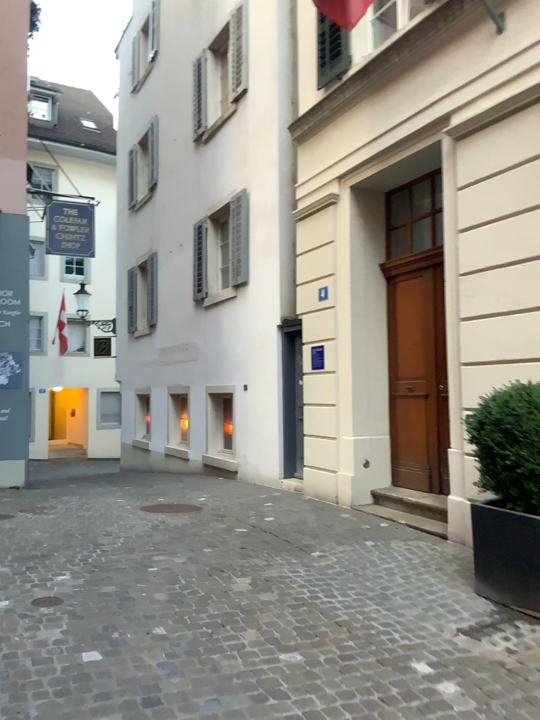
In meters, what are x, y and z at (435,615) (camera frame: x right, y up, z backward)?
(1.00, -1.58, -3.59)

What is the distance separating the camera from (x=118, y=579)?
3943 mm

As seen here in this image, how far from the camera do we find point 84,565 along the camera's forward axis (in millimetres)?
4203

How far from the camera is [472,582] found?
13.6 ft

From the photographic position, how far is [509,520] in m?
3.67

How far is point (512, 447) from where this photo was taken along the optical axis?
146 inches

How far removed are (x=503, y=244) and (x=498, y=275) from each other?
0.80ft

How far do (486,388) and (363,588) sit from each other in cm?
189

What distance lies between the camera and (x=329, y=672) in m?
2.83

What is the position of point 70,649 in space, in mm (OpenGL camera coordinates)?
(-953, -1428, -2875)

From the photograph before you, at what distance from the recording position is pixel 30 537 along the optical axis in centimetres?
497

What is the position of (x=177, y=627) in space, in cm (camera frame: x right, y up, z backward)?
(-49, -148, -323)

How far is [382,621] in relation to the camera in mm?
3475

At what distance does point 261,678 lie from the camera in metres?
2.73
